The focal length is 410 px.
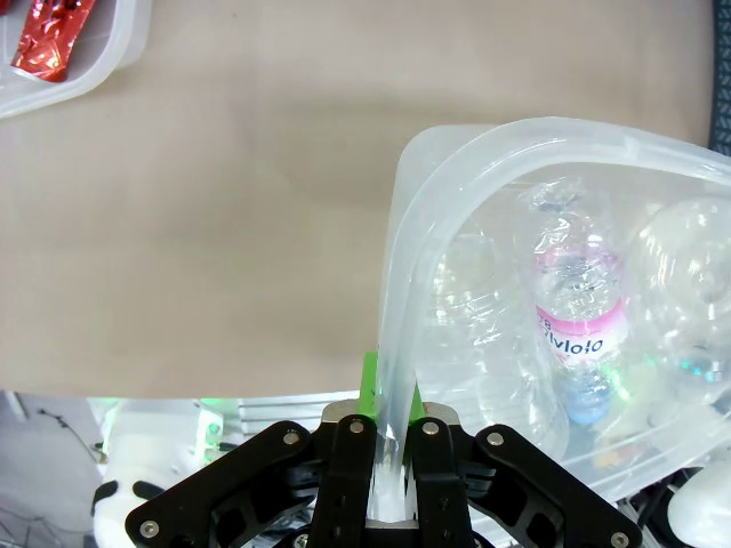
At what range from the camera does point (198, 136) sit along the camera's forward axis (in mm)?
279

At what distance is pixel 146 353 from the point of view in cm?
34.9

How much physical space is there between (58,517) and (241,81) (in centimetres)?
253.0

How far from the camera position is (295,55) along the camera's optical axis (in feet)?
0.876

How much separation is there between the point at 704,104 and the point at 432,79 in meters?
0.354

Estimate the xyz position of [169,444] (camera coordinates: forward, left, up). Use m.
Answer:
(0.459, 0.249, -0.210)

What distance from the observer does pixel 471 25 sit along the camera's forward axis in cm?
27.6

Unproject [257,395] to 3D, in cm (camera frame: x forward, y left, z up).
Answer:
(39.0, 10.7, -11.4)

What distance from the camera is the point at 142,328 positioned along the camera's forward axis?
33.7 centimetres

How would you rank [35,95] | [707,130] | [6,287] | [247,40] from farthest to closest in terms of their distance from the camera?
1. [707,130]
2. [6,287]
3. [247,40]
4. [35,95]

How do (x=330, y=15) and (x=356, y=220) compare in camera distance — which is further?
(x=356, y=220)

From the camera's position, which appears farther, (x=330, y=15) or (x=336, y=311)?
(x=336, y=311)

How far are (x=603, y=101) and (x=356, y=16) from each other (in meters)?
0.239

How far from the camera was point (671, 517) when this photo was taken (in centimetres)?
41.6

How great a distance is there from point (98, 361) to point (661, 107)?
63.2 cm

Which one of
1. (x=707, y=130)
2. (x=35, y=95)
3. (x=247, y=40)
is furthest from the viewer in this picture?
(x=707, y=130)

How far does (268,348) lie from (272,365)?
0.066 ft

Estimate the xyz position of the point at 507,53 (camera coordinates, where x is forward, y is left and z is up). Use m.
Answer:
(0.290, -0.116, 0.185)

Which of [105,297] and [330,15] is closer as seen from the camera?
[330,15]

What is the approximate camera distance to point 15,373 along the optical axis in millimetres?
330

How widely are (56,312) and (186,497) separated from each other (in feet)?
1.124

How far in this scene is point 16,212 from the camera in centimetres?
26.7

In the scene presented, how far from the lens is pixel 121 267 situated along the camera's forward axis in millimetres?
310
